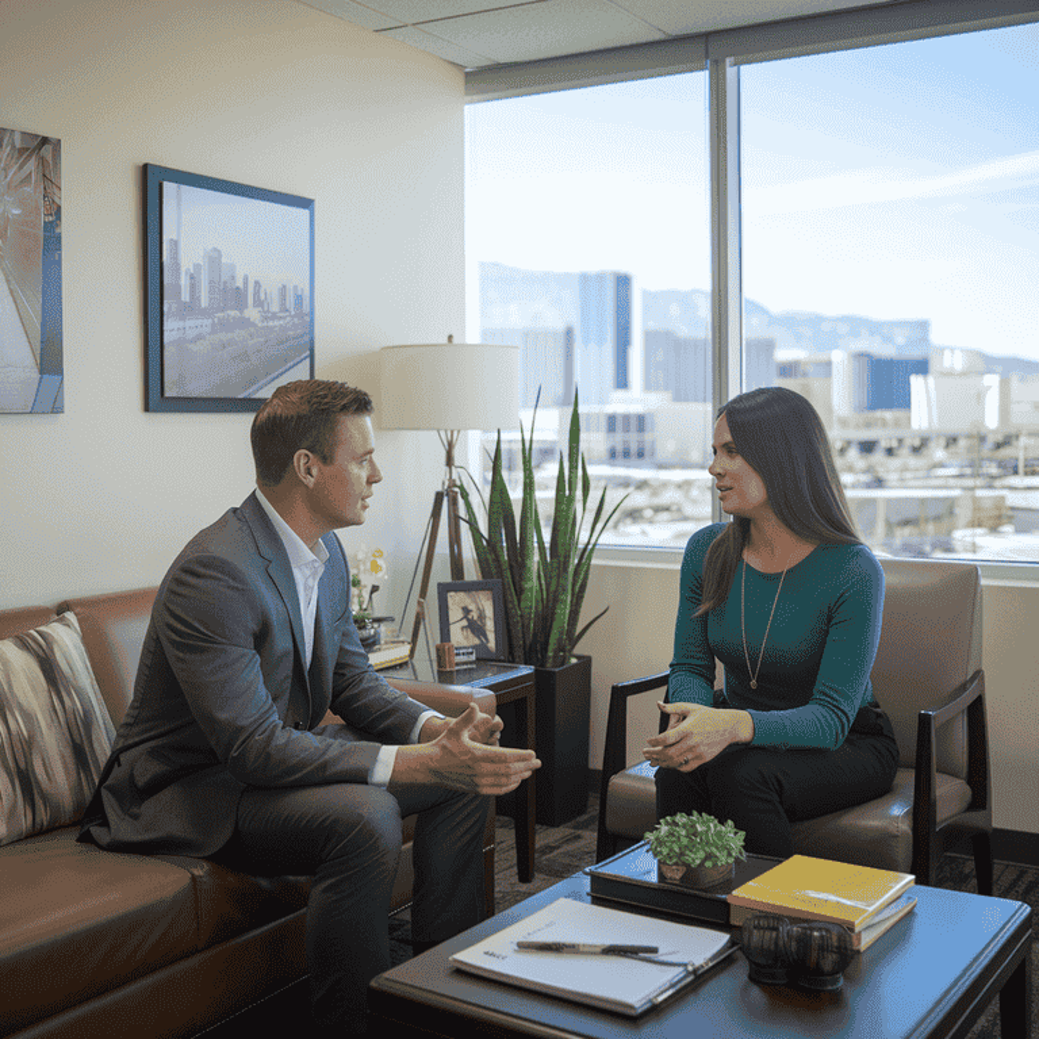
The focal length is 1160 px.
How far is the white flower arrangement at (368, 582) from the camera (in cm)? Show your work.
Edge pixels: (364, 548), (364, 623)
Real span across the line of sight ≈ 23.3 cm
Span in pixels = 623 − 548 = 75 px
Depth = focal length × real span ÷ span in pixels = 1160 × 23.3 ÷ 75 = 360.4 cm
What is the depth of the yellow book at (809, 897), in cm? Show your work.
Edge pixels: (728, 901), (913, 878)
Real span across the line of sight ≈ 30.0 cm
Span in pixels = √((913 − 728)² + (901 − 878)²) = 186 px
Depth = focal length × real span ÷ span in pixels = 1160 × 30.0 ÷ 186 = 187.1 cm
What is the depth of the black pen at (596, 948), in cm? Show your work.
Edge pixels: (516, 945), (659, 951)
Real span across the line of sight ≈ 21.3 cm
Span in pixels = √((659 − 516)² + (951 − 945)²) = 143 px
Depth = focal length × real span ÷ span in pixels = 1160 × 21.3 ÷ 143 = 172.8 cm
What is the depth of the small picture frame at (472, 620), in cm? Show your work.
Edge pixels: (479, 579), (480, 659)
Real span across the line of sight ≈ 24.8 cm
Span in pixels = √((480 − 479)² + (659 − 579)²) = 80 px
Depth = focal length × real span ÷ span in pixels = 1160 × 24.8 ÷ 80 = 359.6 cm
